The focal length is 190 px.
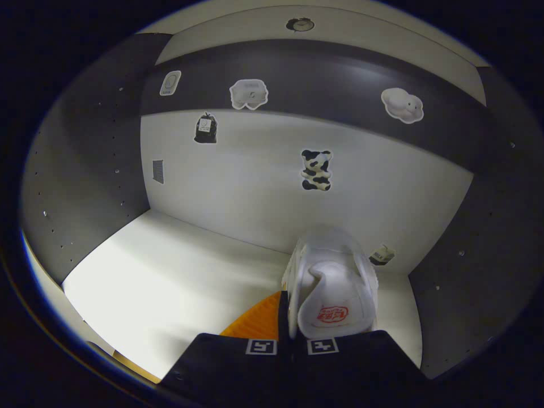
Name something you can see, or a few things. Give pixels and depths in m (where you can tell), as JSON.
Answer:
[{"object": "white cabinet shelf", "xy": [164, 271], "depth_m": 0.190}, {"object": "white canvas sneaker", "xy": [332, 294]}]

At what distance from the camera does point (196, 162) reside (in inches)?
8.50

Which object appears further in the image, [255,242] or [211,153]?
[255,242]

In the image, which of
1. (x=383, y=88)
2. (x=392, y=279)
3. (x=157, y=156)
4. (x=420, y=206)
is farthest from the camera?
(x=157, y=156)

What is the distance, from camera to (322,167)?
0.173 m

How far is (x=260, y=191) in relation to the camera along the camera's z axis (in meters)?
0.208

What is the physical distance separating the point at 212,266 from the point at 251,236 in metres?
0.073

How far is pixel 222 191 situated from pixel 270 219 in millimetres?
73

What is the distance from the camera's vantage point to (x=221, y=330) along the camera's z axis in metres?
0.133

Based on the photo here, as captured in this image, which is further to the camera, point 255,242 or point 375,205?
point 255,242

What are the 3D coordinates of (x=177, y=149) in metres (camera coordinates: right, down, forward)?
(-0.132, -0.085, 0.215)

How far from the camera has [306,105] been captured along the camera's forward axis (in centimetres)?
14.7

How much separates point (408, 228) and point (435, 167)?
3.54 inches

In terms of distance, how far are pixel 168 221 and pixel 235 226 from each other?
0.141 m

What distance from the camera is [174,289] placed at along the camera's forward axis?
16.9 centimetres

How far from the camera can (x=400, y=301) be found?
6.55 inches

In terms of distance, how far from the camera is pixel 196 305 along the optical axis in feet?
0.515

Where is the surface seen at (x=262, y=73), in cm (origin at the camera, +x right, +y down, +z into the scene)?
(-1.4, -15.4, 14.0)
